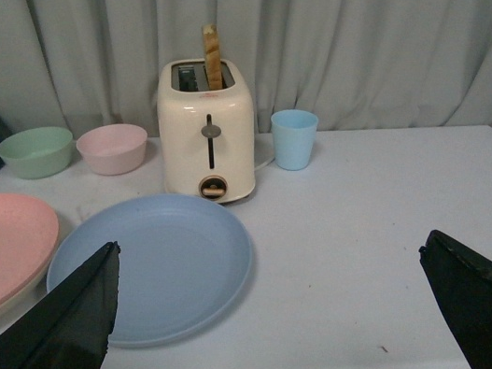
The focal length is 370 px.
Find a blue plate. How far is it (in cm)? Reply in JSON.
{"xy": [185, 247], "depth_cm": 47.3}
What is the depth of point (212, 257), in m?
0.46
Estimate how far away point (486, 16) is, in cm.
64.3
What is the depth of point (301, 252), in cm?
46.6
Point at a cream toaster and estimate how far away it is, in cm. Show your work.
Pixel: (205, 123)
Edges: (160, 131), (253, 130)
Size in pixels = √((253 − 160)² + (131 − 130)²) = 93 px
Actual size ≈ 12.6 cm
Distance = focal length × actual size ÷ size in pixels = 370 × 12.6 ÷ 93 = 50.1 cm
